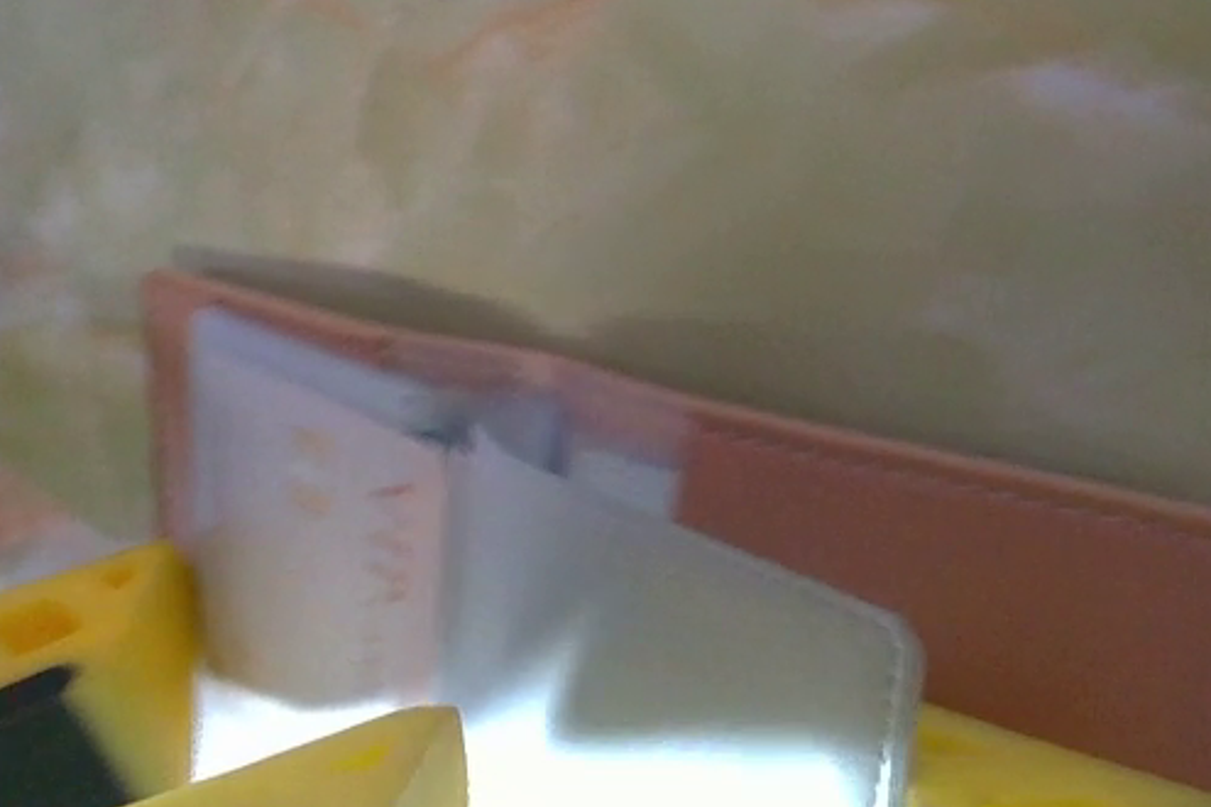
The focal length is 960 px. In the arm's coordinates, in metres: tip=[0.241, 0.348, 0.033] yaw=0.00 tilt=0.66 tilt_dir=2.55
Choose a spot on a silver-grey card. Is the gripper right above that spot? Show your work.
Silver-grey card: pixel (686, 678)
Spot straight below the gripper: (707, 698)
Error right in the image ≈ -0.003 m
Error up in the image ≈ 0.002 m
Image right, in the arm's axes = (cos(yaw), sin(yaw)) = (cos(0.00), sin(0.00)) = (1.000, 0.000)
Image up, in the arm's axes = (-sin(yaw), cos(yaw)) = (0.000, 1.000)
Move = error right × image right + error up × image up = -0.003 × (1.000, 0.000) + 0.002 × (0.000, 1.000) = (-0.003, 0.002) m
Target = tip + move = (0.241, 0.348) + (-0.003, 0.002) = (0.238, 0.350) m
Distance to move = √((-0.003)² + 0.002²) = 0.004 m
Lined up (within 0.02 m)? 0.004 < 0.02, so yes
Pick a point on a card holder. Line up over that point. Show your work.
Card holder: pixel (992, 568)
Spot straight below the gripper: (707, 698)
Error right in the image ≈ 0.028 m
Error up in the image ≈ 0.017 m
Image right, in the arm's axes = (cos(yaw), sin(yaw)) = (cos(0.00), sin(0.00)) = (1.000, 0.000)
Image up, in the arm's axes = (-sin(yaw), cos(yaw)) = (0.000, 1.000)
Move = error right × image right + error up × image up = 0.028 × (1.000, 0.000) + 0.017 × (0.000, 1.000) = (0.028, 0.017) m
Target = tip + move = (0.241, 0.348) + (0.028, 0.017) = (0.269, 0.365) m
Distance to move = √(0.028² + 0.017²) = 0.033 m
Lined up before moving (within 0.02 m)? 0.033 ≥ 0.02, so no
